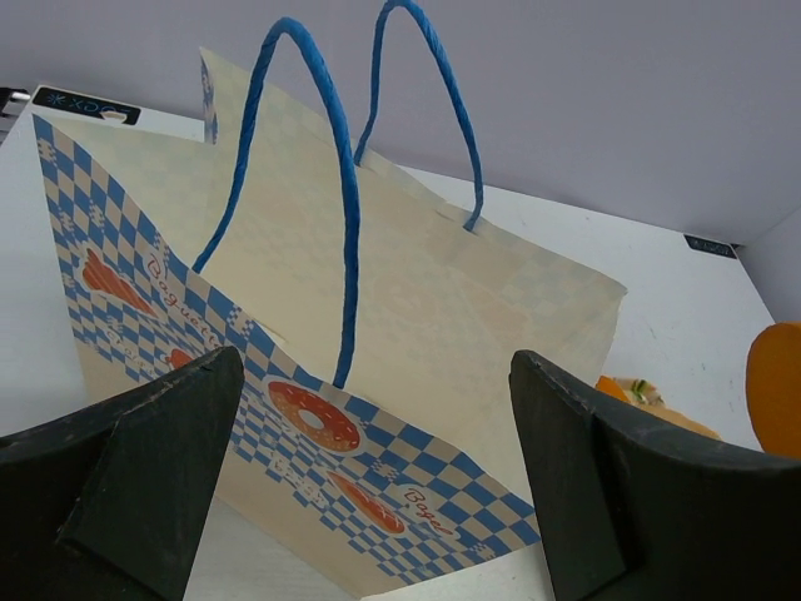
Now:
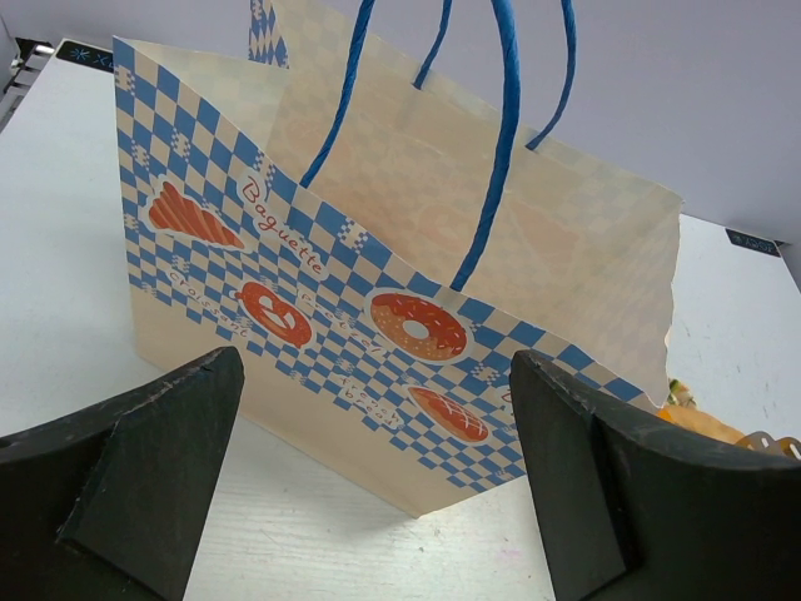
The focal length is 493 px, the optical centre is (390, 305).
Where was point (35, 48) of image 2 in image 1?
[12, 95]
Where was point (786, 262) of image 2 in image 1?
[743, 263]
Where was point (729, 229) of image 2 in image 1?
[687, 235]
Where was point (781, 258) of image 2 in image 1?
[738, 260]
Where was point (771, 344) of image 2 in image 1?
[732, 342]
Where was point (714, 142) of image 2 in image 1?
[664, 155]
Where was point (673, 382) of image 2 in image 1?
[641, 383]
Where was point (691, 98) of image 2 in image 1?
[638, 115]
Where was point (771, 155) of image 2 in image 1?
[717, 165]
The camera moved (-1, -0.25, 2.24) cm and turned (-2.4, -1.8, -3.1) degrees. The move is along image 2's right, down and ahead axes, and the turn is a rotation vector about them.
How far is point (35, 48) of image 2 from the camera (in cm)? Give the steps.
In image 1: (12, 95)
Lens distortion: small
Corrected for the turn = (12, 95) rotated by (2.4, 1.8, 3.1) degrees = (41, 56)
Parallax in y = 56 − 48 = 8 px, too small to triangulate
Depth ≈ 56.5 cm
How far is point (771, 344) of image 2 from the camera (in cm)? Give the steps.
In image 1: (732, 342)
Lens distortion: small
Corrected for the turn = (732, 342) rotated by (2.4, 1.8, 3.1) degrees = (752, 341)
Parallax in x = 752 − 771 = -19 px
Pixels from centre = 752 − 390 = 362 px
Depth = (focal length × move right − pixels from centre × move ahead) / parallax = (493 × (-1) − 362 × 2.24) / (-19) = (-493 − 810.88) / (-19) = -1303.88 / (-19) = 68.6 cm
